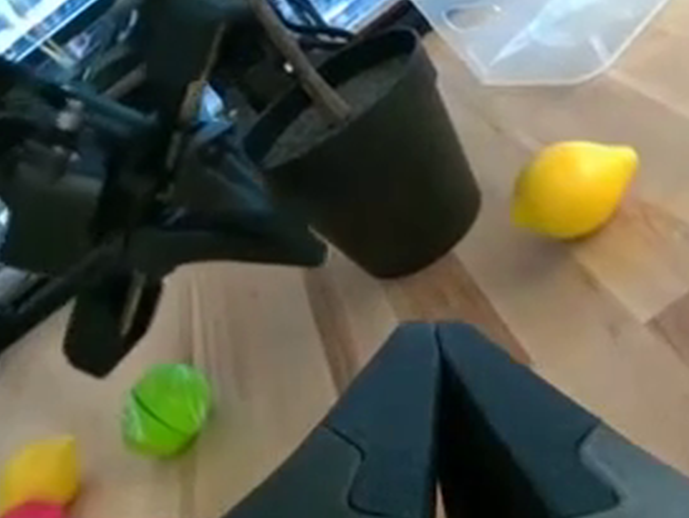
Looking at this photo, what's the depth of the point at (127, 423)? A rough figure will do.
about 45 centimetres
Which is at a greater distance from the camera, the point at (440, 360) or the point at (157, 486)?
the point at (157, 486)
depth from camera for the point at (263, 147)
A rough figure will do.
about 42 centimetres
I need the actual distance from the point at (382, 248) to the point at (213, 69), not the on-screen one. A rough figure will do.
about 14 centimetres
